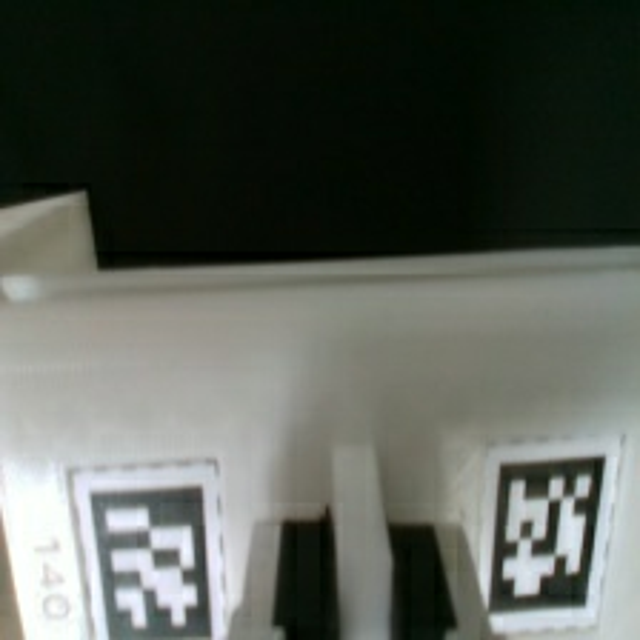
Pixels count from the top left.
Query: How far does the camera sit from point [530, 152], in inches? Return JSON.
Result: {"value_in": 5.3}
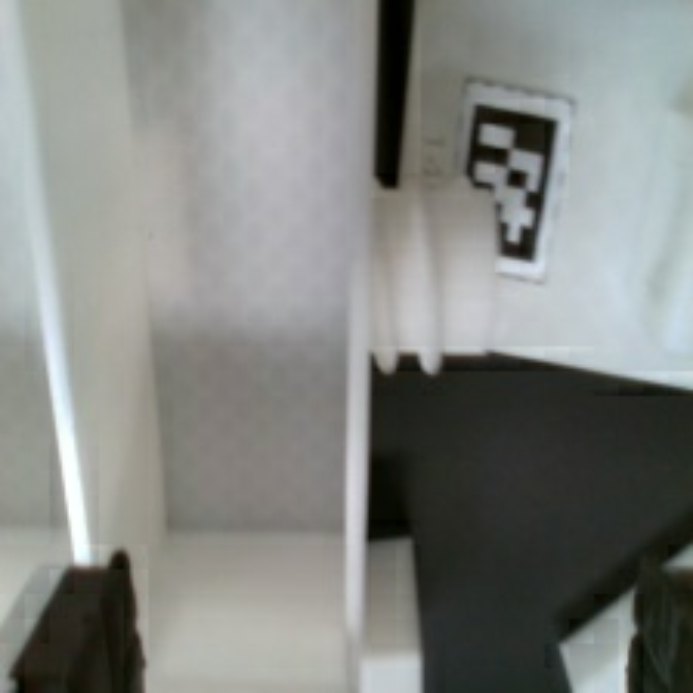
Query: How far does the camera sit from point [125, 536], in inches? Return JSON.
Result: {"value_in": 4.9}
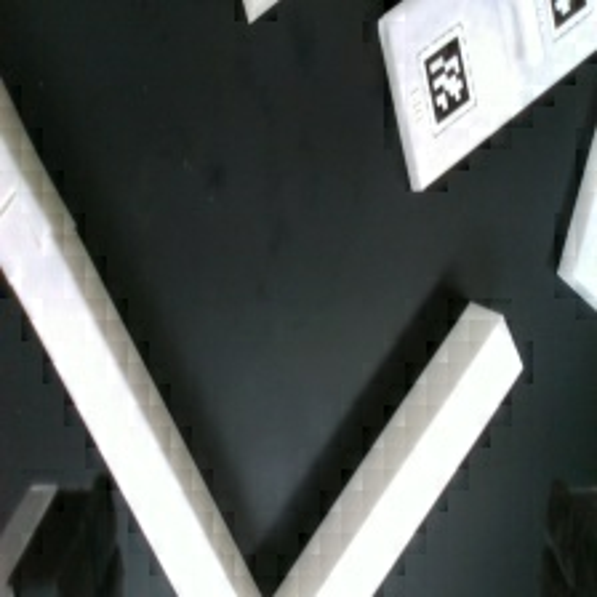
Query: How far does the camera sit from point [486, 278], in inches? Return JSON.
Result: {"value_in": 9.6}
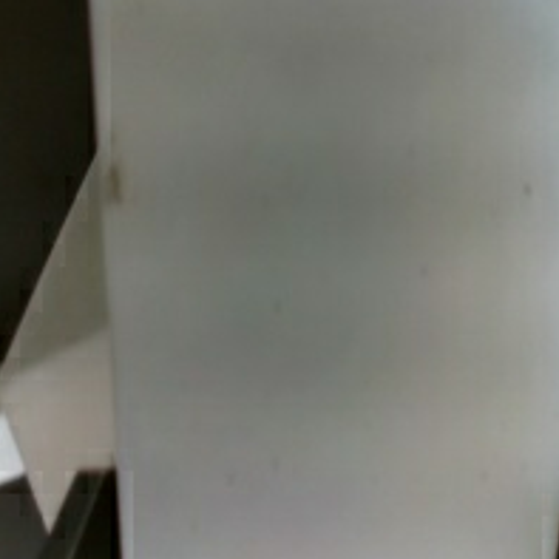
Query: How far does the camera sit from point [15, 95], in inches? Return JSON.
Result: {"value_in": 8.1}
